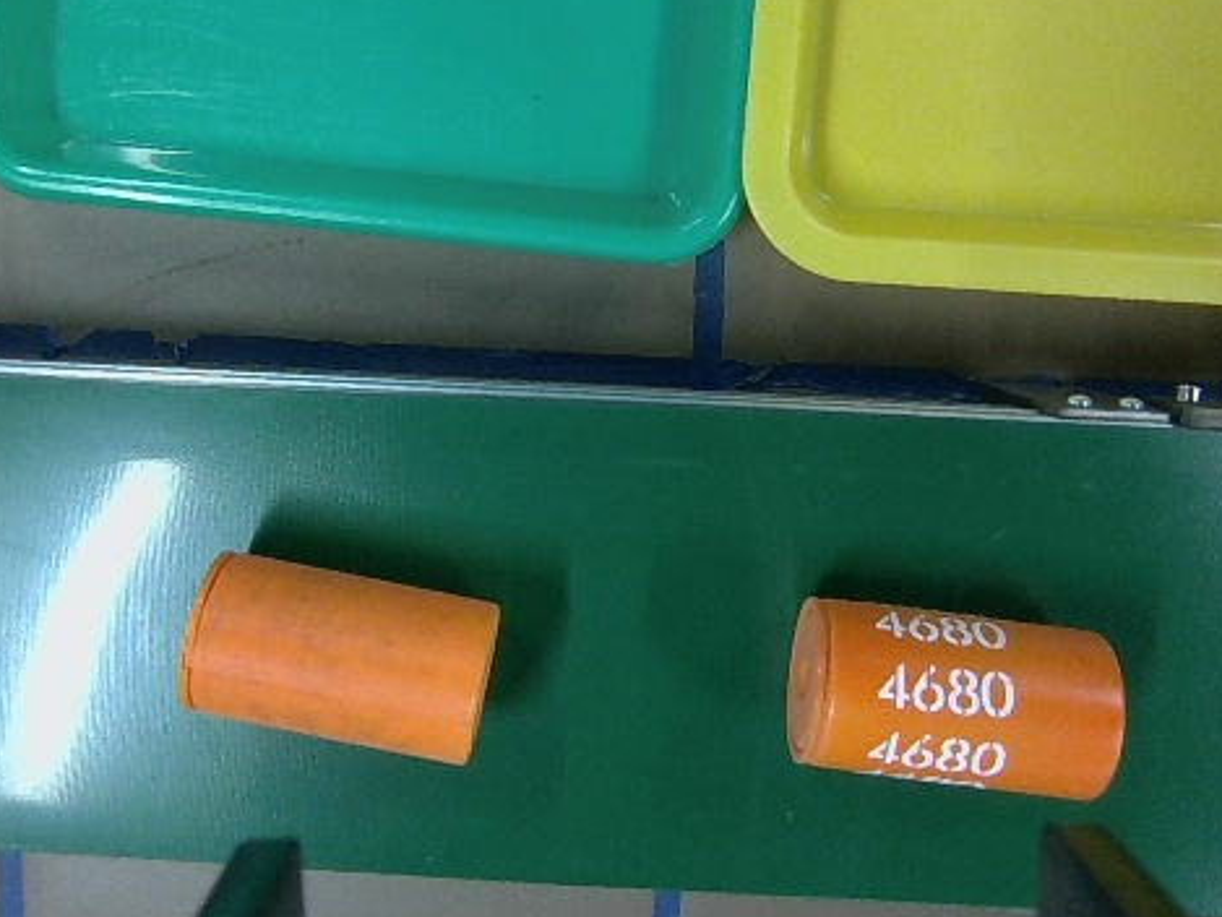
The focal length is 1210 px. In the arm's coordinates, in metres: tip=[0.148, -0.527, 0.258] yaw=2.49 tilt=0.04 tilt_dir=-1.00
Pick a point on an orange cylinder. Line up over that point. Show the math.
Orange cylinder: pixel (900, 694)
Going straight down, the gripper lands at: (640, 559)
Gap right in the image ≈ 0.067 m
Gap up in the image ≈ -0.030 m
Image right, in the arm's axes = (cos(yaw), sin(yaw)) = (cos(2.49), sin(2.49)) = (-0.795, 0.606)
Image up, in the arm's axes = (-sin(yaw), cos(yaw)) = (-0.606, -0.795)
Move = gap right × image right + gap up × image up = 0.067 × (-0.795, 0.606) + (-0.030) × (-0.606, -0.795) = (-0.035, 0.064) m
Goal = tip + move = (0.148, -0.527) + (-0.035, 0.064) = (0.113, -0.463) m
Distance to move = √((-0.035)² + 0.064²) = 0.073 m
Lined up before moving (within 0.02 m)? 0.073 ≥ 0.02, so no
